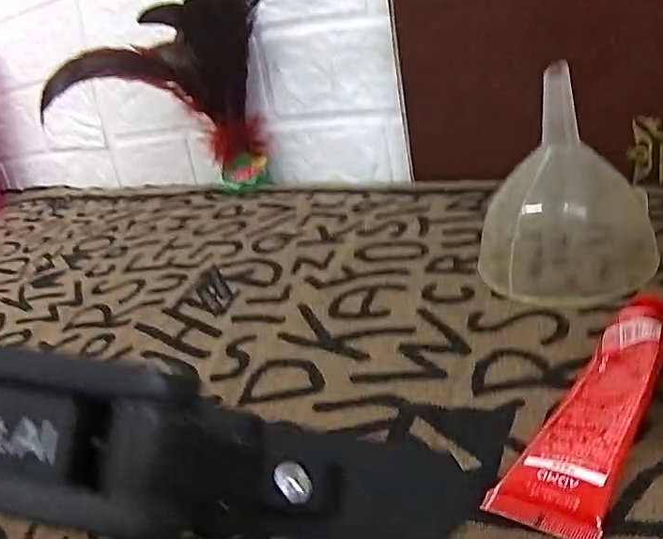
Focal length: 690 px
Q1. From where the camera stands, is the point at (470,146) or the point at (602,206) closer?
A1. The point at (602,206)

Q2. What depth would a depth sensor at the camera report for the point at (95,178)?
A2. ~0.695 meters

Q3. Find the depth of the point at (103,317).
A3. ~0.402 meters

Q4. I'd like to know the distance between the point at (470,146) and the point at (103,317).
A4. ~0.262 meters

